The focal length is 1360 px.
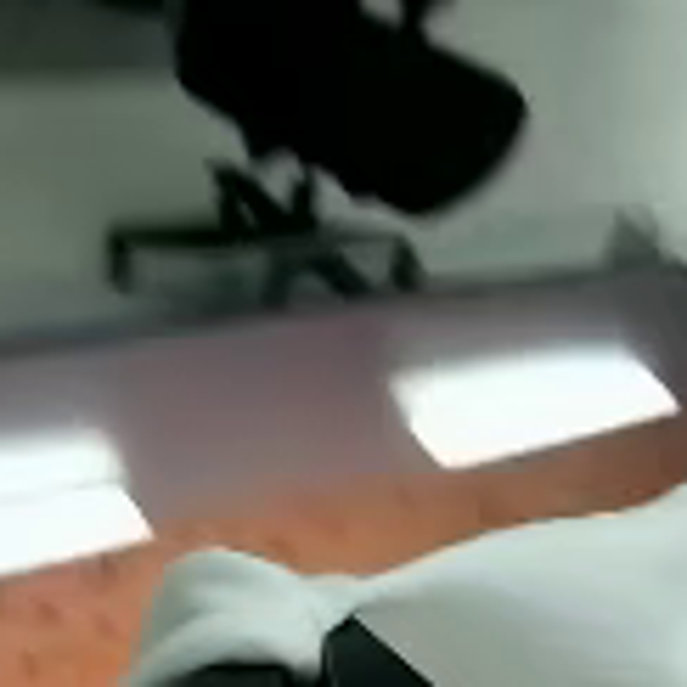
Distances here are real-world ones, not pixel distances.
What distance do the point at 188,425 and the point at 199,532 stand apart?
0.122 meters

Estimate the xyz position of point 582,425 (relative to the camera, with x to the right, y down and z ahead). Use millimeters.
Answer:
(205, 70, 1163)

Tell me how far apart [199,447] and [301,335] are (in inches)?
6.98

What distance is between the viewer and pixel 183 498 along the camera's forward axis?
0.947 metres

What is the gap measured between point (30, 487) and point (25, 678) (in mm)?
166

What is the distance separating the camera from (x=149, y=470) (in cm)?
96.5

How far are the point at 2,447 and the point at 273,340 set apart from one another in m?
0.265

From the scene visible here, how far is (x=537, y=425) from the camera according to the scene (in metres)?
1.145

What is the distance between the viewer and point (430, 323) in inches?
48.01

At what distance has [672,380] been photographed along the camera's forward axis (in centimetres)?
126.6

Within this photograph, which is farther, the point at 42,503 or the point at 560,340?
the point at 560,340

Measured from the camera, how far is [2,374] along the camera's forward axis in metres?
1.008

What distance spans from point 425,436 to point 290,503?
0.160 meters

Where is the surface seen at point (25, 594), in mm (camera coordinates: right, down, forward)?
(-202, 159, 843)

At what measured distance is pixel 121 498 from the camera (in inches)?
36.78

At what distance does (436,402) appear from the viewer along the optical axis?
3.667 ft

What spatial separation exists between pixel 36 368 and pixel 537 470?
0.401 meters

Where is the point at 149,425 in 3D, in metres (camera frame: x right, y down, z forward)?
(-0.145, 0.061, 1.005)

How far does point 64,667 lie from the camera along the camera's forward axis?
808 mm
